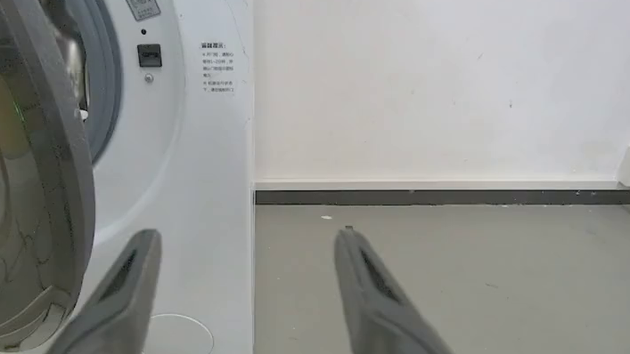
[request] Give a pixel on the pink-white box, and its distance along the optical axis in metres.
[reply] Not in the image.
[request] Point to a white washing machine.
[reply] <198, 169>
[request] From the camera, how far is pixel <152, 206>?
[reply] Approx. 0.479 meters.
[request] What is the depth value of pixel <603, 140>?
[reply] Approx. 1.120 meters.
